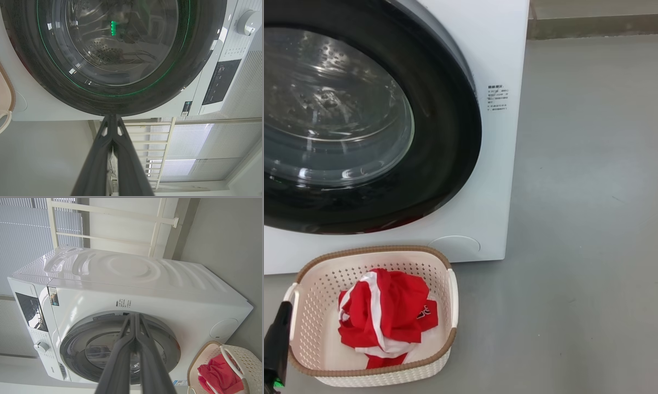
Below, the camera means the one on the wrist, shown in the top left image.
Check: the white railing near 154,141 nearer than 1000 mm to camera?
No.
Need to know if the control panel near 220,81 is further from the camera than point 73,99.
Yes.
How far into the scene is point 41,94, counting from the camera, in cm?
About 42 cm.
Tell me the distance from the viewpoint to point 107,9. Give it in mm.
About 342 mm.
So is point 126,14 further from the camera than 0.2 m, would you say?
Yes.
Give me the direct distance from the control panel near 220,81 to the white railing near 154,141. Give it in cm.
About 155 cm.
